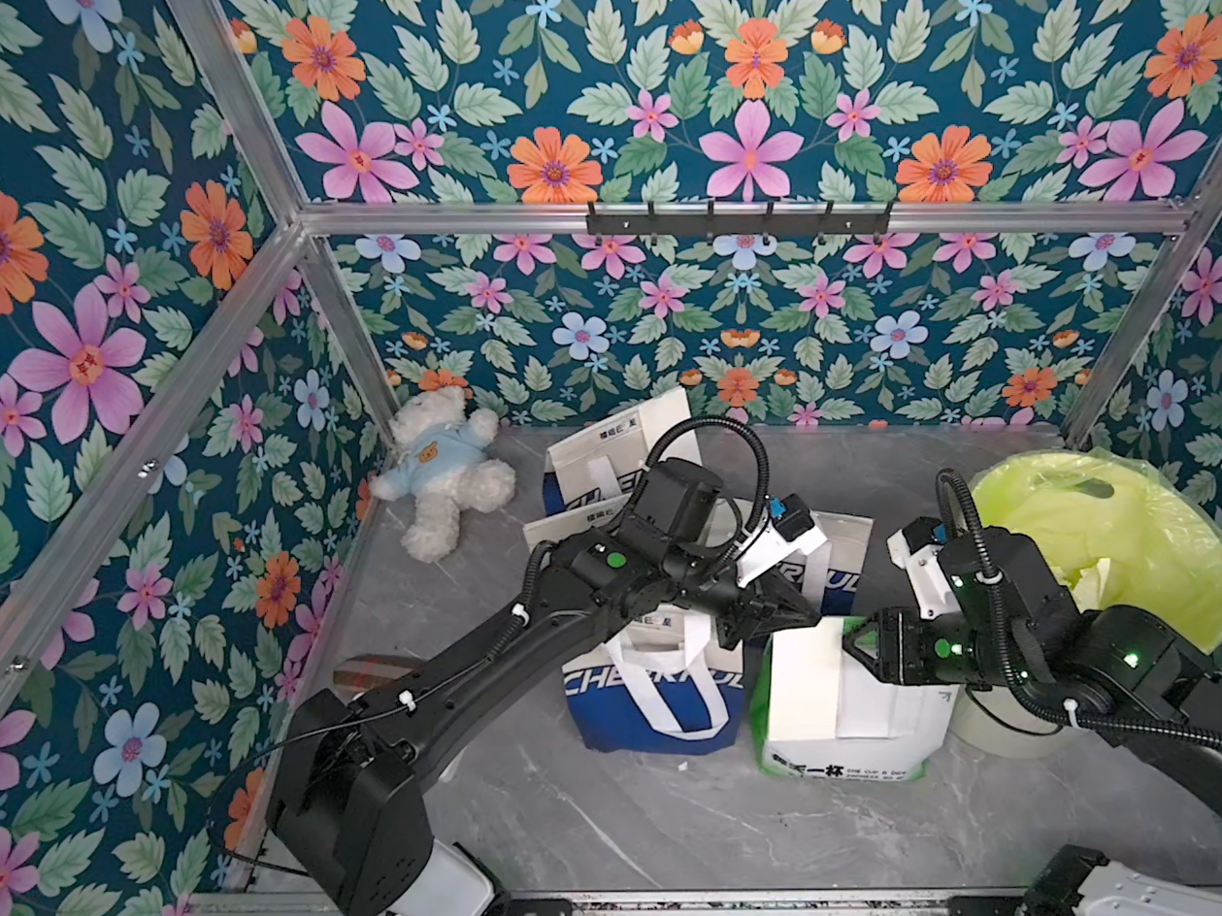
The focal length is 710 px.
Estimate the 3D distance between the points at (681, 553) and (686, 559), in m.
0.007
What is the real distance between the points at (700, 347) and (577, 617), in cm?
70.0
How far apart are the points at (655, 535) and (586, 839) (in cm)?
43.4
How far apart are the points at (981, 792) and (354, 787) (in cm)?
71.8
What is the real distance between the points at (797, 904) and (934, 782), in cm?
21.9
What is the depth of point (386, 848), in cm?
43.0
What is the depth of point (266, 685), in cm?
92.3
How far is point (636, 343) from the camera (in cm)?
112.3
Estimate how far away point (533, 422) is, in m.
1.257
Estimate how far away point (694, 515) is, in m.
0.615
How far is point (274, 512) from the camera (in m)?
0.945
